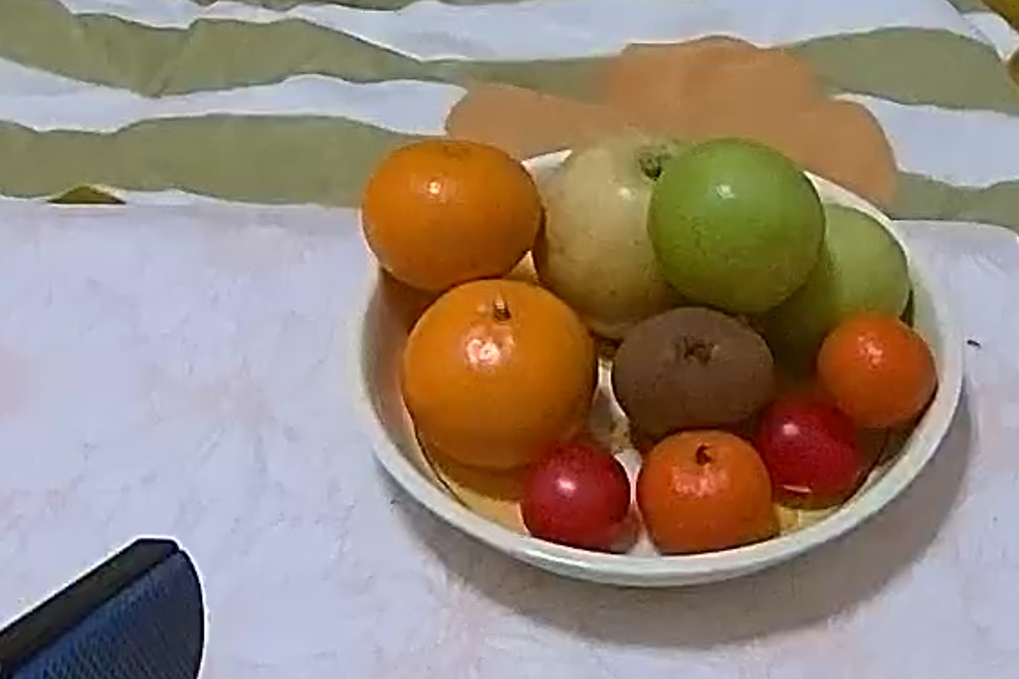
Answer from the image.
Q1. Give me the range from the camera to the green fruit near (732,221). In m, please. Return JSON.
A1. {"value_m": 0.400}

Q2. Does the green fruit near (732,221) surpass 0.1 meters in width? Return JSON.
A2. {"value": false}

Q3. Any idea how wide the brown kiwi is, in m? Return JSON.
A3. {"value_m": 0.048}

